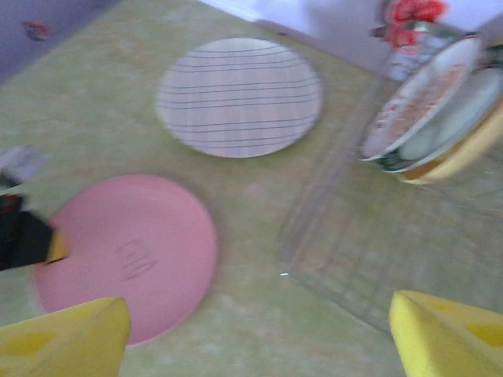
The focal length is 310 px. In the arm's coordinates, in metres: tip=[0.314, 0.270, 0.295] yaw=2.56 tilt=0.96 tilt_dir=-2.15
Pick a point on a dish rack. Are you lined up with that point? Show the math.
Dish rack: pixel (365, 236)
Spot straight below the gripper: (263, 349)
Error right in the picture ≈ 0.137 m
Error up in the picture ≈ 0.128 m
Picture right, in the arm's axes = (cos(yaw), sin(yaw)) = (cos(2.56), sin(2.56)) = (-0.836, 0.549)
Picture up, in the arm's axes = (-sin(yaw), cos(yaw)) = (-0.549, -0.836)
Move = error right * picture right + error up * picture up = 0.137 * (-0.836, 0.549) + 0.128 * (-0.549, -0.836) = (-0.185, -0.032) m
Goal = tip + move = (0.314, 0.270) + (-0.185, -0.032) = (0.129, 0.238) m
Distance to move = sqrt((-0.185)^2 + (-0.032)^2) = 0.188 m
Lined up (within 0.02 m)? 0.188 >= 0.02, so no
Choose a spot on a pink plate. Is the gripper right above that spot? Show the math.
Pink plate: pixel (140, 235)
Spot straight below the gripper: (263, 349)
Error right in the picture ≈ -0.153 m
Error up in the picture ≈ 0.133 m
Picture right, in the arm's axes = (cos(yaw), sin(yaw)) = (cos(2.56), sin(2.56)) = (-0.836, 0.549)
Picture up, in the arm's axes = (-sin(yaw), cos(yaw)) = (-0.549, -0.836)
Move = error right * picture right + error up * picture up = -0.153 * (-0.836, 0.549) + 0.133 * (-0.549, -0.836) = (0.055, -0.195) m
Goal = tip + move = (0.314, 0.270) + (0.055, -0.195) = (0.369, 0.075) m
Distance to move = sqrt(0.055^2 + (-0.195)^2) = 0.203 m
Lined up (within 0.02 m)? 0.203 >= 0.02, so no
